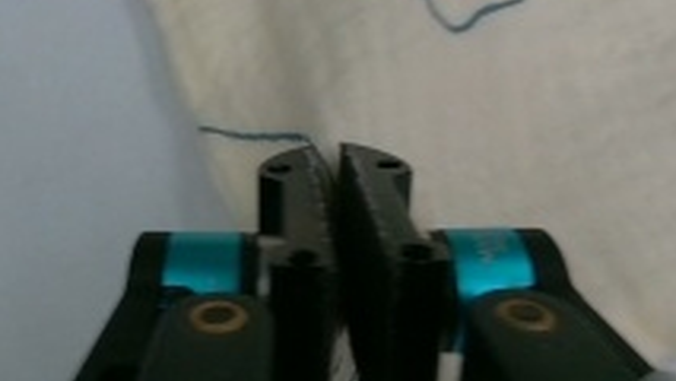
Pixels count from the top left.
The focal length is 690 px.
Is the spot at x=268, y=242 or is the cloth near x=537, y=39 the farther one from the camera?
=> cloth near x=537, y=39
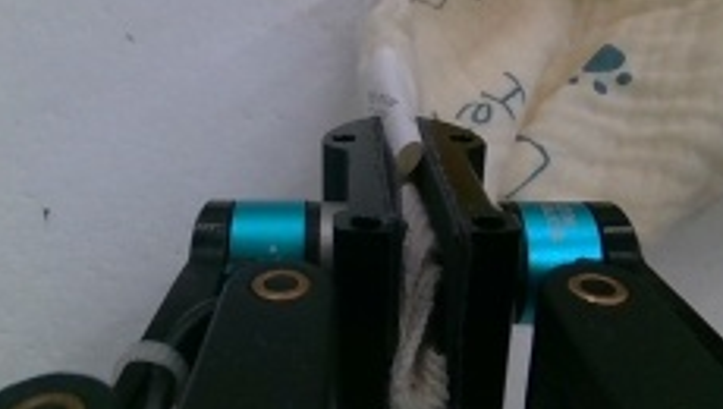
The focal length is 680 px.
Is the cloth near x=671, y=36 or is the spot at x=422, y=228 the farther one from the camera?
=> cloth near x=671, y=36
